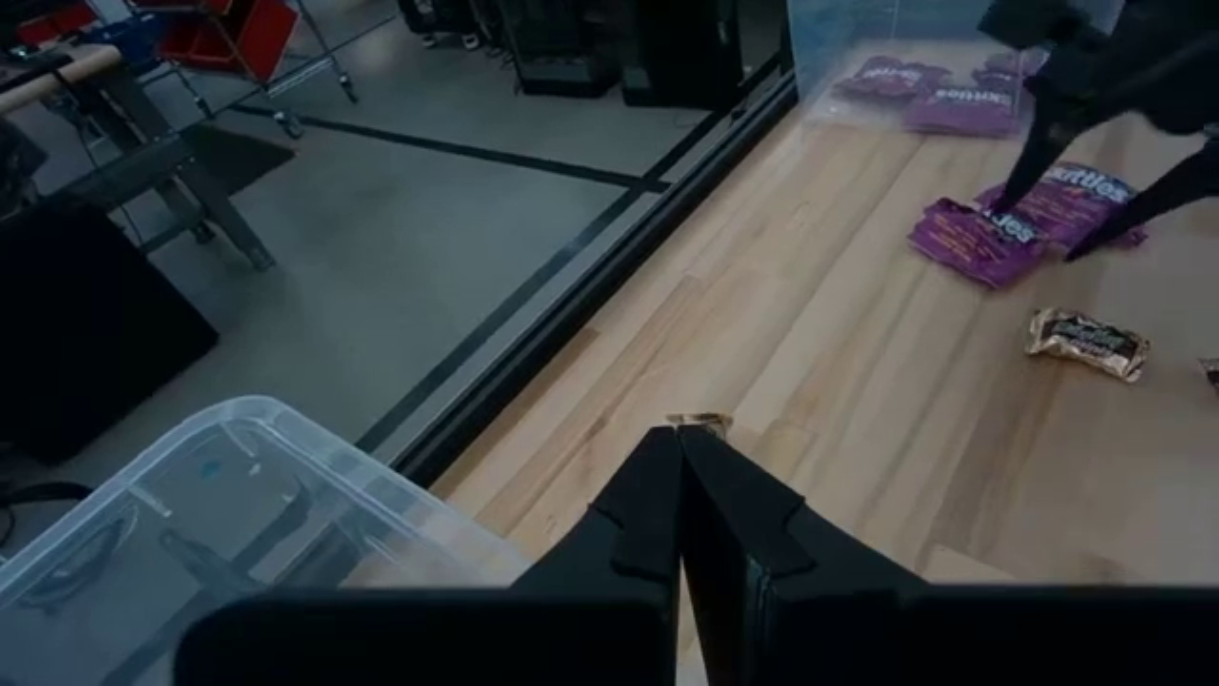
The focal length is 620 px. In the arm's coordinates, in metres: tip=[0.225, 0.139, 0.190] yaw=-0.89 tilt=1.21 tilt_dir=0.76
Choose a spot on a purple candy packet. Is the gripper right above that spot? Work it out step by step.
Purple candy packet: at (1069, 202)
Going straight down, the gripper lands: below the picture
Gap right in the picture ≈ 0.256 m
Gap up in the picture ≈ 0.292 m
Picture right, in the arm's axes = (cos(yaw), sin(yaw)) = (cos(-0.89), sin(-0.89)) = (0.629, -0.777)
Picture up, in the arm's axes = (-sin(yaw), cos(yaw)) = (0.777, 0.629)
Move = gap right * picture right + gap up * picture up = 0.256 * (0.629, -0.777) + 0.292 * (0.777, 0.629) = (0.388, -0.015) m
New position = tip + move = (0.225, 0.139) + (0.388, -0.015) = (0.613, 0.124) m
Length of the move = sqrt(0.388^2 + (-0.015)^2) = 0.388 m
Lined up (within 0.02 m)? 0.388 >= 0.02, so no
